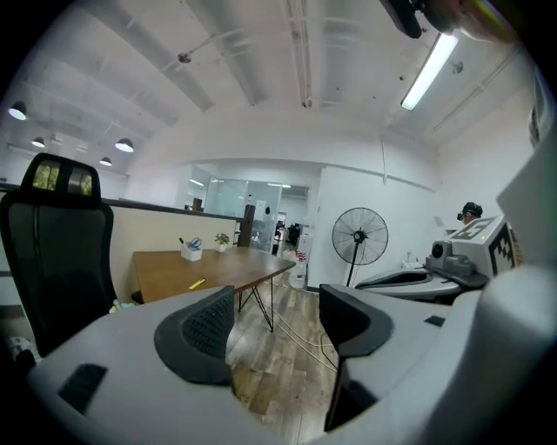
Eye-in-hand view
From where the camera stands, is the spot at pixel 231,169 or the spot at pixel 361,131 closer?
Answer:
That would be the spot at pixel 361,131.
Which of these two is further from the camera: the spot at pixel 308,115, the spot at pixel 210,233?
Answer:
That would be the spot at pixel 308,115.
Give the pixel coordinates of the pen holder. Don't guess: give "NOT_FOUND" if it isn't shown.
Answer:
192,252
What depth would a depth sensor at the camera report for the pedestal fan? Don't guess: give "NOT_FOUND" if it isn't shown.
Answer:
1.6 metres, roughly.
Would the small potted plant be farther from the viewpoint than the spot at pixel 199,178? Don't guess: give "NOT_FOUND" if it isn't shown.
Answer:
no
